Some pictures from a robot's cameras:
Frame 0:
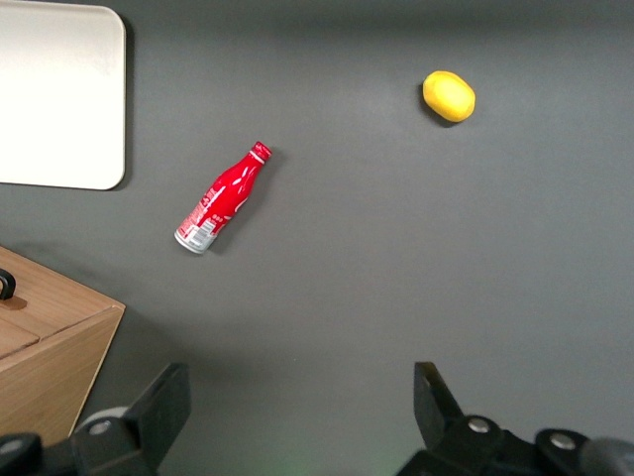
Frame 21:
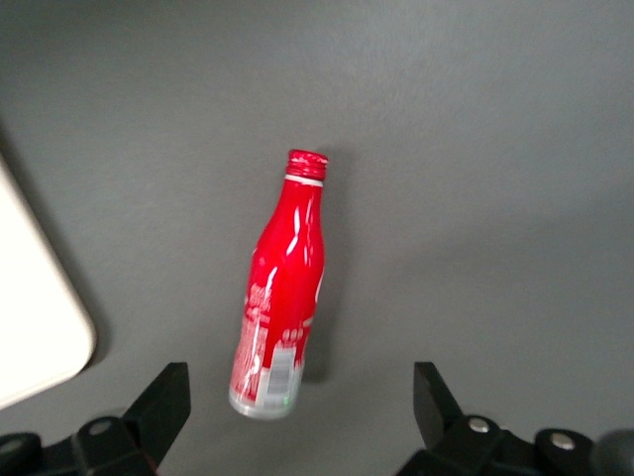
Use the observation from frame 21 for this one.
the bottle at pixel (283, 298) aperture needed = 1.8 inches
